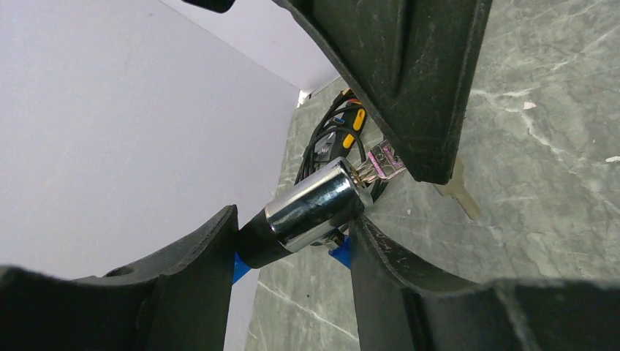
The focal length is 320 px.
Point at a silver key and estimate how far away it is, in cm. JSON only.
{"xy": [382, 166], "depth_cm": 12.8}
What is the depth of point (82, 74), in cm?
42.1
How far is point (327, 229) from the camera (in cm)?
12.9
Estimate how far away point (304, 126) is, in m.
0.563
